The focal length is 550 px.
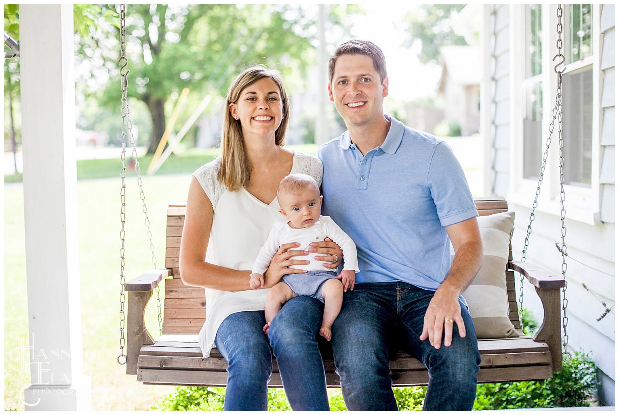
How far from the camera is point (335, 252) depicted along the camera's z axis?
2.17 meters

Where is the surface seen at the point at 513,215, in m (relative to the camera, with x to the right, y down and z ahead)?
(1.04, 0.04, 2.80)

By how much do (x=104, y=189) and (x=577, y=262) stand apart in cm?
1038

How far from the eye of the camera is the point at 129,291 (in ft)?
7.51

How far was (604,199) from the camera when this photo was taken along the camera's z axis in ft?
9.59

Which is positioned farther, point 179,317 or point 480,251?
point 179,317

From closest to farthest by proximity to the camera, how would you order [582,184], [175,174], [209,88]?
[582,184], [175,174], [209,88]

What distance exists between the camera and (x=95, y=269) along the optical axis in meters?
6.99

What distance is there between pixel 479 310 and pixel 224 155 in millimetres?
1325

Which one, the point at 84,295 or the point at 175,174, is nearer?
the point at 84,295

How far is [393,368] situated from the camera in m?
2.07

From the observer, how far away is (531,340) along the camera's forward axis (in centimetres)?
228

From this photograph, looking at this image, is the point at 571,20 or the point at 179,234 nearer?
the point at 179,234

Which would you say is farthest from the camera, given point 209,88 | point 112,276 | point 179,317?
point 209,88

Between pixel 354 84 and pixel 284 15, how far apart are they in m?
16.0

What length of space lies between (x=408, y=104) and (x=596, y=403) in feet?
84.4

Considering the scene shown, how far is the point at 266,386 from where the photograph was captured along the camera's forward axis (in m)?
1.91

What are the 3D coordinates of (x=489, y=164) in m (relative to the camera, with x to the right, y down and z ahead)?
(1.77, -0.43, 5.37)

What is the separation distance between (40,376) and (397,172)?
1.83 m

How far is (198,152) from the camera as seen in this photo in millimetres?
17609

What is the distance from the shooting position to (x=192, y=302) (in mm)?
2803

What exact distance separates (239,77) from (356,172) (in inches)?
25.2

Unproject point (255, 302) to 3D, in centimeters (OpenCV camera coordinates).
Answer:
(-21, 38, 218)
